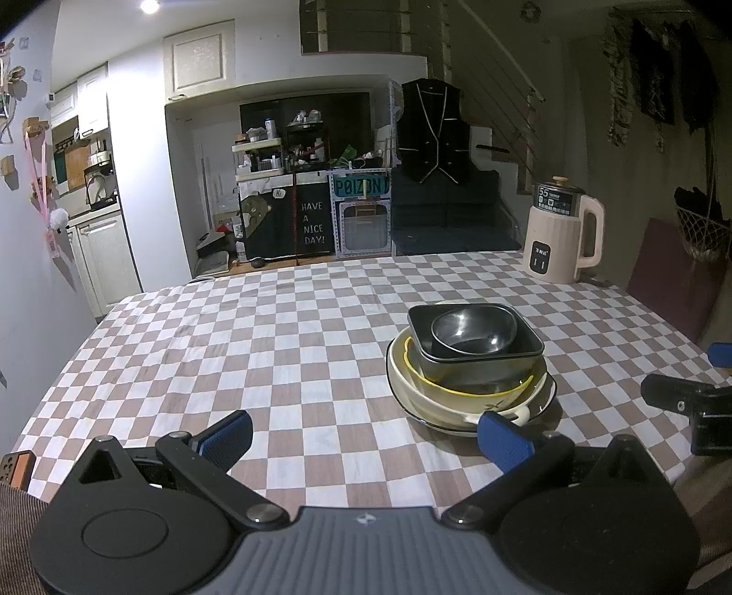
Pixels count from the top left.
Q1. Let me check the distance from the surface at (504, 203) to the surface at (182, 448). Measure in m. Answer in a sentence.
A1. The segment joining the surface at (504, 203) and the surface at (182, 448) has a length of 2.60 meters.

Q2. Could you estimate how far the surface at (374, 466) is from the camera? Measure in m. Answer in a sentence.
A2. The depth of the surface at (374, 466) is 0.32 meters.

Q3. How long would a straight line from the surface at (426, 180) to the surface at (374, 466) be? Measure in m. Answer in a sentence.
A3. The estimated distance from the surface at (374, 466) to the surface at (426, 180) is 2.10 meters.

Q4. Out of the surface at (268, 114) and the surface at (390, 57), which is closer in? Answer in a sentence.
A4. Of the two, the surface at (268, 114) and the surface at (390, 57), the one nearest the camera is the surface at (390, 57).

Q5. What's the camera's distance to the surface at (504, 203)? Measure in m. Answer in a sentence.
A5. The distance from the camera to the surface at (504, 203) comes out to 2.24 meters.

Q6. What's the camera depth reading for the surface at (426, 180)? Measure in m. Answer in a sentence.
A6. Measured from the camera, the surface at (426, 180) is 2.05 meters away.

